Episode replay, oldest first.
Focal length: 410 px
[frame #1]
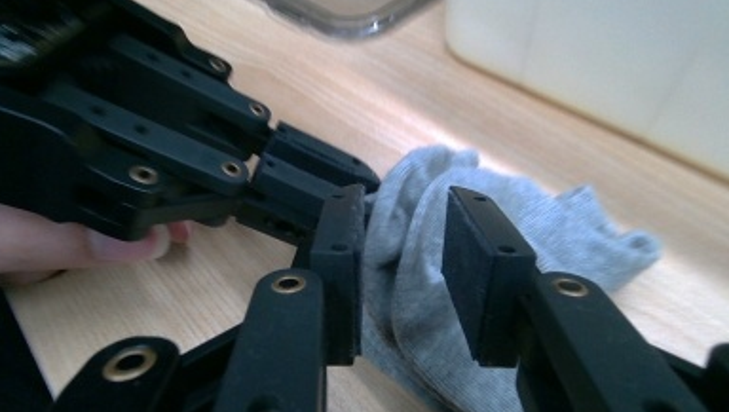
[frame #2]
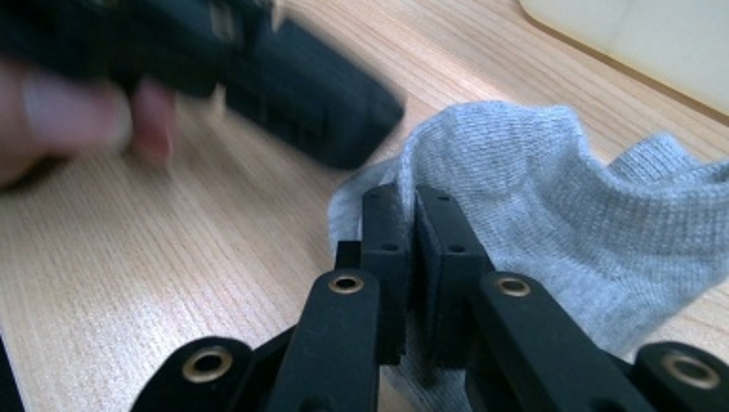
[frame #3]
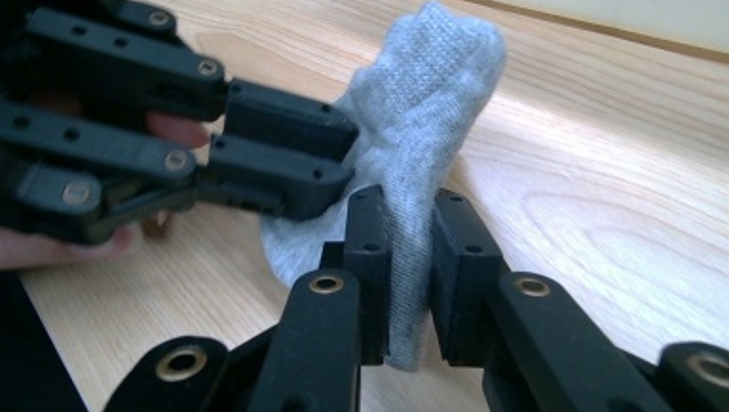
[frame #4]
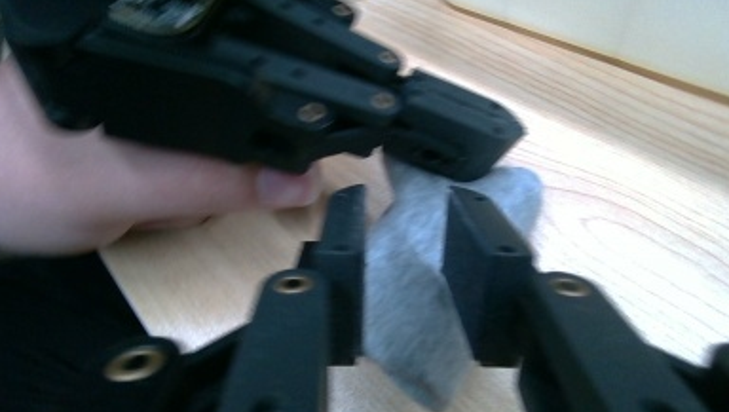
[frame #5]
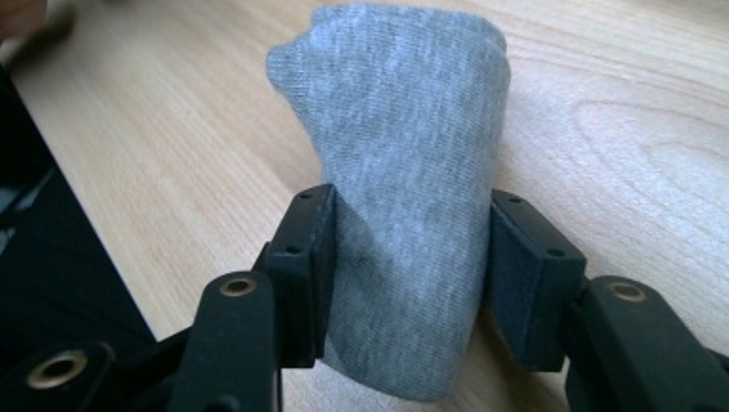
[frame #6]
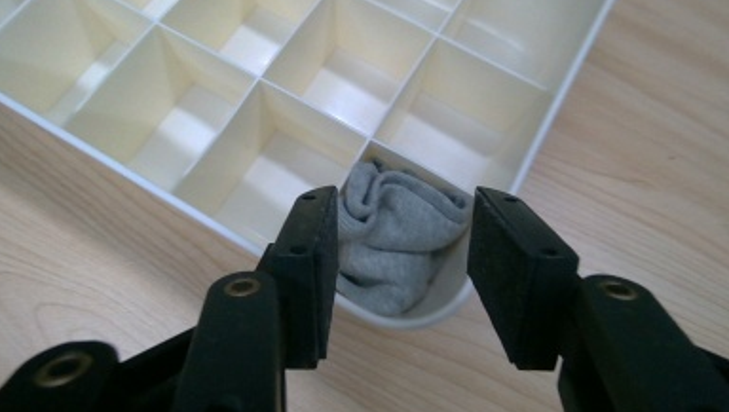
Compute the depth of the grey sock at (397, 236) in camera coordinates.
approximately 17.4 cm
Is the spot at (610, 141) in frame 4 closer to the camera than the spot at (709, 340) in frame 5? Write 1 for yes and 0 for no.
0
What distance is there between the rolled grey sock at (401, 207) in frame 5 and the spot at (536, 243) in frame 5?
approximately 2.7 cm
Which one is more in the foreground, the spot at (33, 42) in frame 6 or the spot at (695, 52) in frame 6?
the spot at (33, 42) in frame 6
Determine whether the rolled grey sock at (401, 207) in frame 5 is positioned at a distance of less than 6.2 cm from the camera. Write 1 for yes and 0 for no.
0
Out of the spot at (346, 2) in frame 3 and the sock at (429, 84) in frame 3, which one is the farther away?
the spot at (346, 2) in frame 3
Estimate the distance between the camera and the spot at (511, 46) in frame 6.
approximately 25.1 cm
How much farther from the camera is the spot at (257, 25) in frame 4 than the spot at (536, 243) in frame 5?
5.0 cm
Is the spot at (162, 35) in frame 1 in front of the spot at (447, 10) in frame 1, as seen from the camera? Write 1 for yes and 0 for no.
1
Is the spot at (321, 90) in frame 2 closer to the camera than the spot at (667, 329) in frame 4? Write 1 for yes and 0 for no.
1
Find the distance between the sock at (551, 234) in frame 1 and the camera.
approximately 11.5 cm
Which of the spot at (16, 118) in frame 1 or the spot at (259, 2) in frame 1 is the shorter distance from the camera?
the spot at (16, 118) in frame 1
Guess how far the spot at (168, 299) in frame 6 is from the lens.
approximately 20.4 cm
